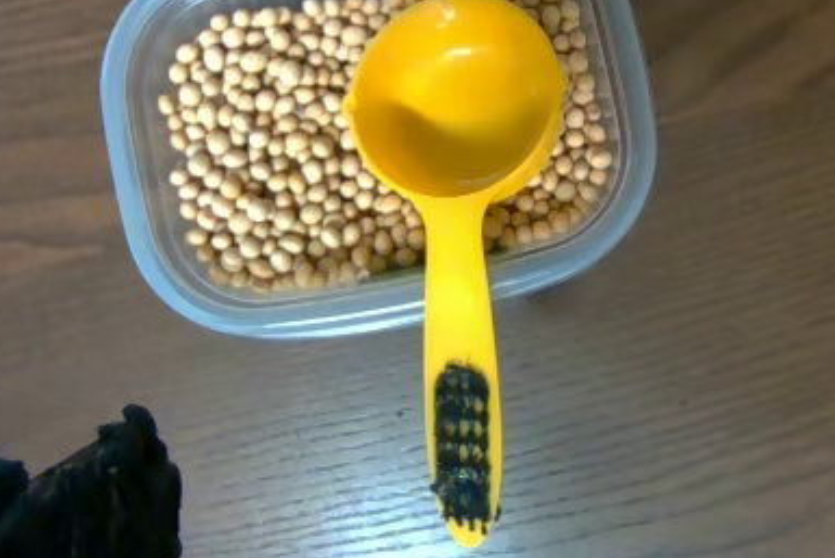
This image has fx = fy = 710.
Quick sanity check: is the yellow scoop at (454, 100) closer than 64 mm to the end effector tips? No.
